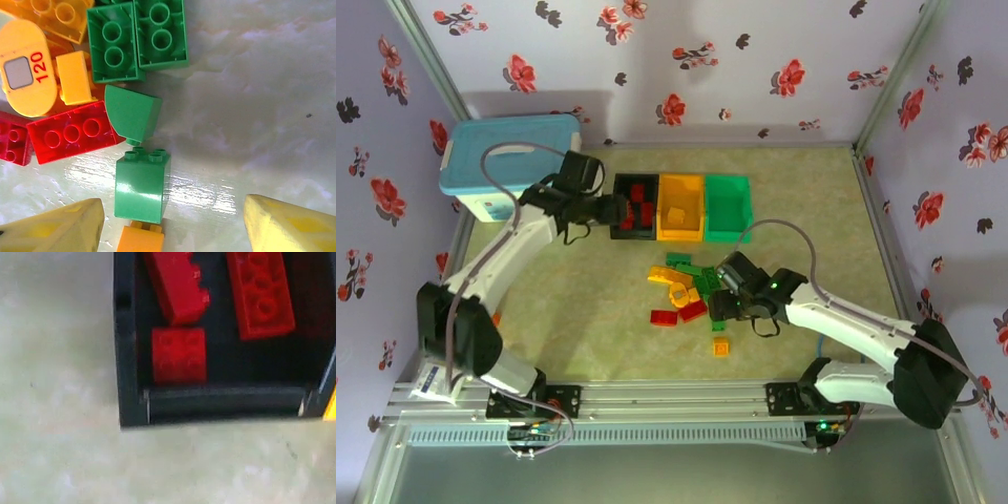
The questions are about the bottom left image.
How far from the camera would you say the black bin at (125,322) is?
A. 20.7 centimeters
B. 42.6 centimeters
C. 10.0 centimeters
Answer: A
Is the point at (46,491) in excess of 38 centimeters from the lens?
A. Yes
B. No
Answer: B
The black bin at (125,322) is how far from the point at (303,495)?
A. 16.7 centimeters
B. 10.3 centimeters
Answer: A
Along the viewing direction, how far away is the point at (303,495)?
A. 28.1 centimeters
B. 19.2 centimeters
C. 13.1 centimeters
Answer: A
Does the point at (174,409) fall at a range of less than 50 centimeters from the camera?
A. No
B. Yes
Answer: B
